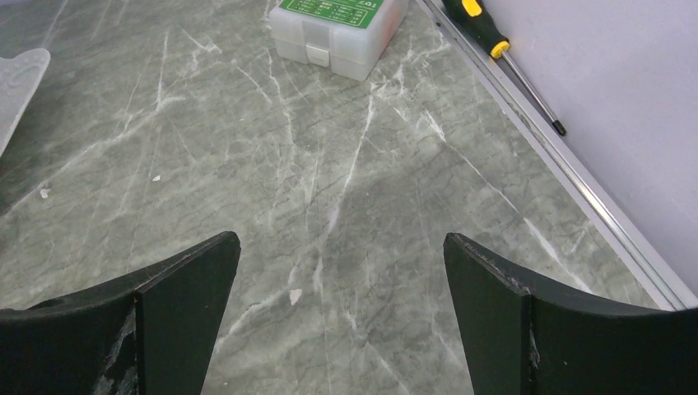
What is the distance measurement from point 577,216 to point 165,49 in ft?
1.191

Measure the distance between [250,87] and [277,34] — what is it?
48 millimetres

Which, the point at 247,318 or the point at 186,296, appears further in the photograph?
the point at 247,318

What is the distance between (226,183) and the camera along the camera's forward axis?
0.251 metres

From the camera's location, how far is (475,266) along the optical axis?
10.8 centimetres

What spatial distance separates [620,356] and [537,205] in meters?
0.206

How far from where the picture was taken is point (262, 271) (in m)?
0.218

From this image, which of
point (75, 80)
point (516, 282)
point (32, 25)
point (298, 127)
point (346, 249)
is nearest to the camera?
point (516, 282)

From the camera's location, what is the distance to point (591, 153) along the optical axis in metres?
0.285

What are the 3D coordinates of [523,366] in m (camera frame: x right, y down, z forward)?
(0.037, 0.038, 0.079)

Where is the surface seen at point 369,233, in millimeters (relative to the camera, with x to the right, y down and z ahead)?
(9, 24, 231)

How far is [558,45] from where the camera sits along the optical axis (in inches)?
11.13

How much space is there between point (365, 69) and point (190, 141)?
0.148 m

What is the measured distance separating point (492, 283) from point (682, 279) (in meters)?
0.229

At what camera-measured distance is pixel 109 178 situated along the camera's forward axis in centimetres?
25.3

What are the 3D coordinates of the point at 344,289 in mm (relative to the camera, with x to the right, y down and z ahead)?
(-7, 56, 213)

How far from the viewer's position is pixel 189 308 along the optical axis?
0.339 ft

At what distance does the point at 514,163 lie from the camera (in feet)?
0.846

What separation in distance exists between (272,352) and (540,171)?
8.40 inches

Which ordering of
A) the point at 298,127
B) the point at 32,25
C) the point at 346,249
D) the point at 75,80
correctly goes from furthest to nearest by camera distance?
the point at 32,25, the point at 75,80, the point at 298,127, the point at 346,249

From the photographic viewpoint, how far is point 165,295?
0.091m

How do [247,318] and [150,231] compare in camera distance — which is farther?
[150,231]

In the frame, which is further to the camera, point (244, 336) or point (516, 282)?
point (244, 336)
